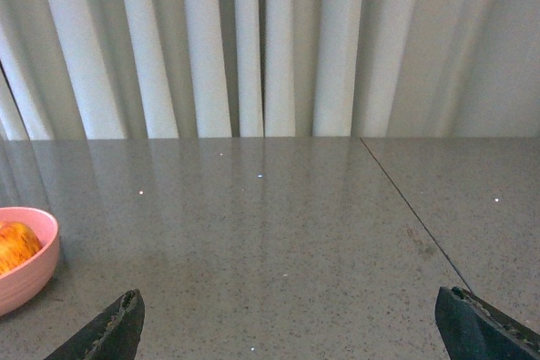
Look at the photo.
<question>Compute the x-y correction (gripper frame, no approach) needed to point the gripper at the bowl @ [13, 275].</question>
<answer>left by 19.3 centimeters / down by 11.1 centimeters</answer>
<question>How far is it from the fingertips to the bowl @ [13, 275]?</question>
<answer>26.5 centimeters</answer>
